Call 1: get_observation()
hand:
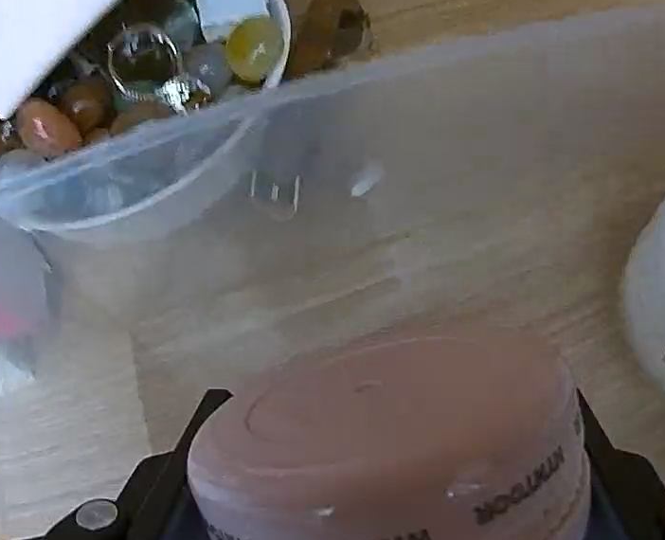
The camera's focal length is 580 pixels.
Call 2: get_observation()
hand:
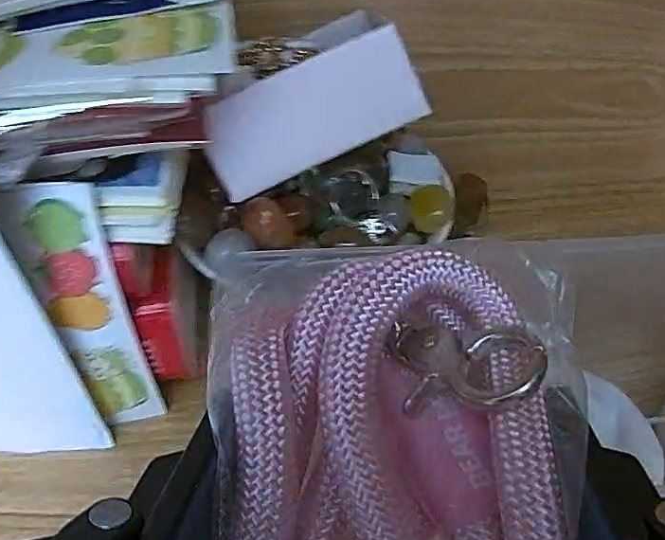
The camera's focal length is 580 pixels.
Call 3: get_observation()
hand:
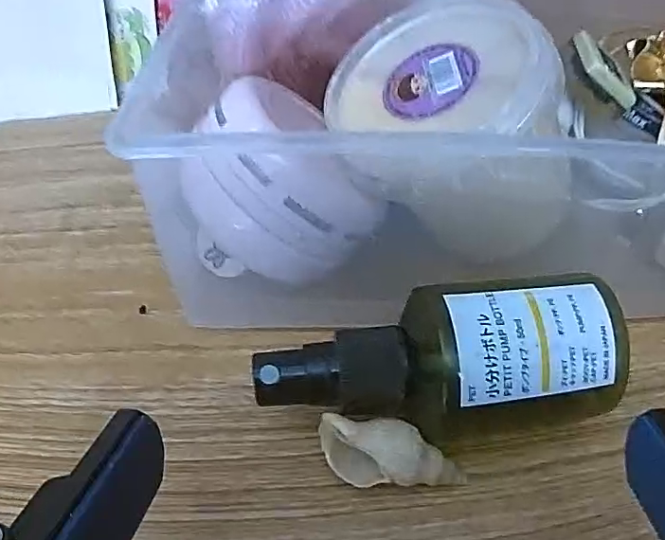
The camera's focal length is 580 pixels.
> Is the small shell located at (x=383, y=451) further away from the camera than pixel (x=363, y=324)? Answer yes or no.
no
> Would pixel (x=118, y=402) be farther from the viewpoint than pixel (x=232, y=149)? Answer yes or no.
yes
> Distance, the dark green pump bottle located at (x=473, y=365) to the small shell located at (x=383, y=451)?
They're about 0.032 metres apart.
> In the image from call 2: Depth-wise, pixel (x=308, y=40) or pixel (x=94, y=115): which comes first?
Pixel (x=94, y=115), it seems.
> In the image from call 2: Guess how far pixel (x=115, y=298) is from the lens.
Roughly 0.167 metres from the viewpoint.
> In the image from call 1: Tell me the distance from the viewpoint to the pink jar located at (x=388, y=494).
About 0.066 metres.
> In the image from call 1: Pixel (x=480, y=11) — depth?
Depth: 0.229 metres.
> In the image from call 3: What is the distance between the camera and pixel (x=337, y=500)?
0.142 metres from the camera.
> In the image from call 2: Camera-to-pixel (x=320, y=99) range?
That's 0.174 metres.
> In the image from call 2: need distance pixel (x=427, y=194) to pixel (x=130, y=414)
Approximately 0.139 metres.
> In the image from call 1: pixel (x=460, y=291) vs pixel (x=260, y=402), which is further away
Pixel (x=460, y=291) sits farther back.
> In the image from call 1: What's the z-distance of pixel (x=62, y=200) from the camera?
0.126 metres from the camera.
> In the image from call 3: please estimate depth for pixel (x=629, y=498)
That's 0.139 metres.
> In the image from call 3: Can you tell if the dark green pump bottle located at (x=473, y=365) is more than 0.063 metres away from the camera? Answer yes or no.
yes
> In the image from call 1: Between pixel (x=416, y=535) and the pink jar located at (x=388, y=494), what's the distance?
Somewhere around 0.007 metres.
